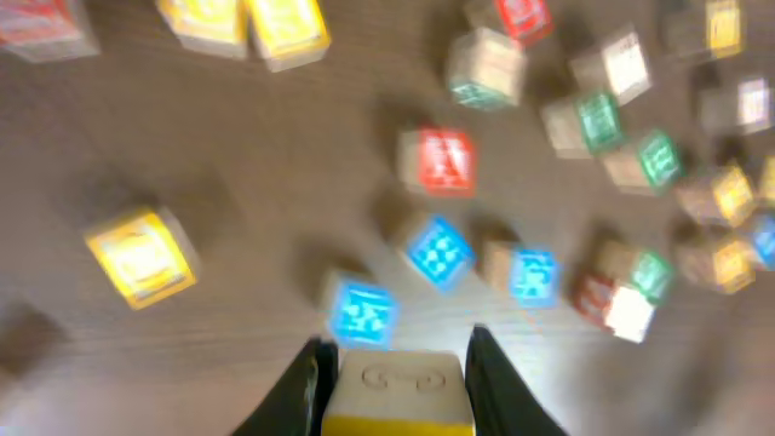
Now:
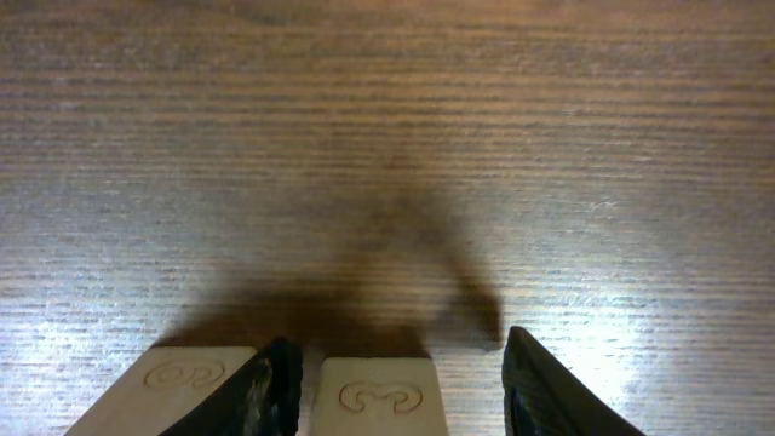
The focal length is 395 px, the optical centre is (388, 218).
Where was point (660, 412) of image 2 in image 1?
out of view
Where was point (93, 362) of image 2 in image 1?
out of view
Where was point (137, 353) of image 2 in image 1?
out of view
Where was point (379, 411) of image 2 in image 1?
out of view
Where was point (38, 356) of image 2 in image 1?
out of view
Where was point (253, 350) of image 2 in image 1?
on the gripper
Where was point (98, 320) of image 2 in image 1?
out of view
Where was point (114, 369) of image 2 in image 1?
out of view
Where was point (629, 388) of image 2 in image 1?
out of view
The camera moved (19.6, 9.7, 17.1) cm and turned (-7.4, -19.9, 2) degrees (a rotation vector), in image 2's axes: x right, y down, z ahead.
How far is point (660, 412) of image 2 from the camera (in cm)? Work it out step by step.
In image 1: out of view, so can't triangulate
Depth ~ 10.9 cm
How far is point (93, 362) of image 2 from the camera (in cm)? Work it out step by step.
In image 1: out of view, so can't triangulate
Depth ~ 10.4 cm
